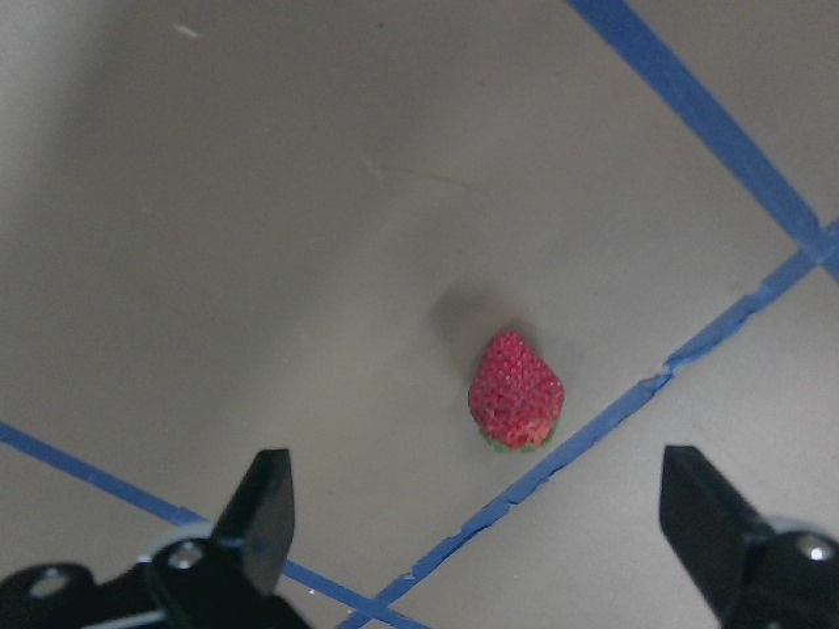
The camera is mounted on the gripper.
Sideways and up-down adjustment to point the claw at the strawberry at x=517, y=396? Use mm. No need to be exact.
Translate 15 mm right and 5 mm up.

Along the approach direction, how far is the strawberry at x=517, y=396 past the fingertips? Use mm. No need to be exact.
Looks like 37 mm.

